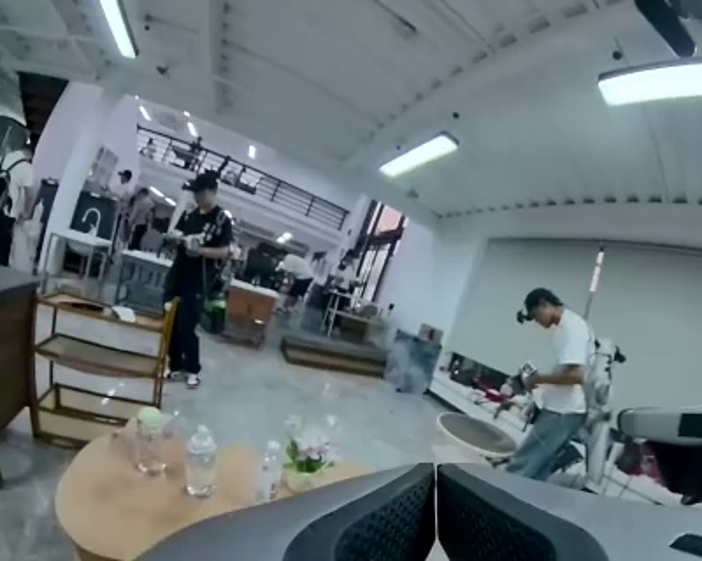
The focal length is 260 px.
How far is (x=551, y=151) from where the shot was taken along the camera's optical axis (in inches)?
72.03

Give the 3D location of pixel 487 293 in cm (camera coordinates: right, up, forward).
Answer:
(177.8, -13.0, 321.2)

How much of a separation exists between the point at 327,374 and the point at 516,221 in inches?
121.28

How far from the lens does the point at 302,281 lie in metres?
5.02

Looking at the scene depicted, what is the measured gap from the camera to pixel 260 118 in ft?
11.11

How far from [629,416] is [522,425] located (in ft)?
9.03

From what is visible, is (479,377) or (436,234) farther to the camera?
(436,234)

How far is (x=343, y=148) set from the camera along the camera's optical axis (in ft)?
11.50

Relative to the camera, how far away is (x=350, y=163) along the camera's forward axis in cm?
369.0

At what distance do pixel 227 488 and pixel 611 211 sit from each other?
3423 mm

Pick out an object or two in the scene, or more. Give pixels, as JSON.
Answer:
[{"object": "table", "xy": [99, 493]}]

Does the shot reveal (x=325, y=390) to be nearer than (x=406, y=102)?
No

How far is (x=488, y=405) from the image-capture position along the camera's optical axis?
2.46 metres

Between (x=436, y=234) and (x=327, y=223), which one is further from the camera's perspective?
(x=327, y=223)

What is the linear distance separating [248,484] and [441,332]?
333.7cm

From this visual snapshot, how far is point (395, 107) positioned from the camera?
2.39m

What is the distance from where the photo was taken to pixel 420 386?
333.4 cm

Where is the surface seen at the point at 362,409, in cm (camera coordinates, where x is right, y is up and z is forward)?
(6.7, -125.5, 243.5)
